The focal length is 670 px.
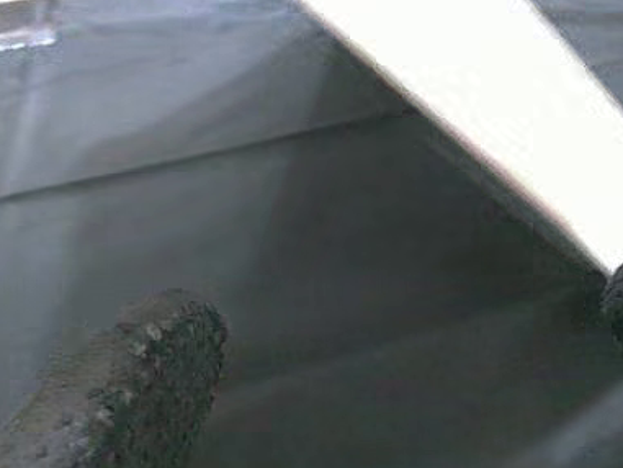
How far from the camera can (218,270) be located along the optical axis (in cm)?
31.0

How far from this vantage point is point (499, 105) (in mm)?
164

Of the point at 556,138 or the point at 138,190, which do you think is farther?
the point at 138,190

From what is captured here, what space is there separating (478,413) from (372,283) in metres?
0.084

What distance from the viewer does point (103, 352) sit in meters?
0.078

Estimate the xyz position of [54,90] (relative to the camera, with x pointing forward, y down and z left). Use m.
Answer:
(0.562, -0.115, 0.204)

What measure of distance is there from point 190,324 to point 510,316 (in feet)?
0.627

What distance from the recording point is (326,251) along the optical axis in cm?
31.4

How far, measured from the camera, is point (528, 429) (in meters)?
0.209

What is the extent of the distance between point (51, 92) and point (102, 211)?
23.3 centimetres

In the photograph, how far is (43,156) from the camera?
453 millimetres

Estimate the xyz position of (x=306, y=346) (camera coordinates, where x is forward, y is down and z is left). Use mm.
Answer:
(256, 43, 1)

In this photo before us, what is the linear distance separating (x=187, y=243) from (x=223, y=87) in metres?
0.221

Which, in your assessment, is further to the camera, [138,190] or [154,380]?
[138,190]

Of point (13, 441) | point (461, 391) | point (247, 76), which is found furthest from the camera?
point (247, 76)

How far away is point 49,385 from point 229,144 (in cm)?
36.8

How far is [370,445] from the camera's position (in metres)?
0.212

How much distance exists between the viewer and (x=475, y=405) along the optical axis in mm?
221

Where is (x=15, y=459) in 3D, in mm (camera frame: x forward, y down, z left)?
(63, 20, 27)

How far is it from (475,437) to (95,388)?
0.164 meters

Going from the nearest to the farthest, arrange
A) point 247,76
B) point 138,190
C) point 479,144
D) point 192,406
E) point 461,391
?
point 192,406
point 479,144
point 461,391
point 138,190
point 247,76

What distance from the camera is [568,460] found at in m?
0.197

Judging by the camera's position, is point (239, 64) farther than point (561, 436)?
Yes
